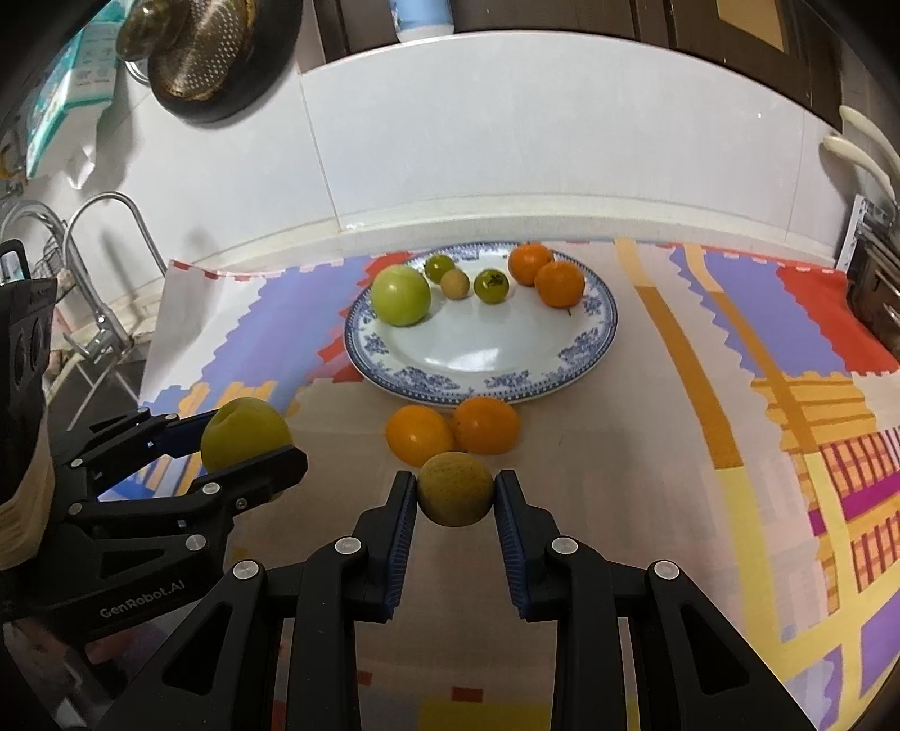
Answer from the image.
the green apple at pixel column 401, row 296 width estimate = 4.9 cm
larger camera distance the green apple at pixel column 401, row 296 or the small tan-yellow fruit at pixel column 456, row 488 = the green apple
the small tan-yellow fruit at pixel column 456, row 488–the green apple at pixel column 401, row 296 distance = 18.4 cm
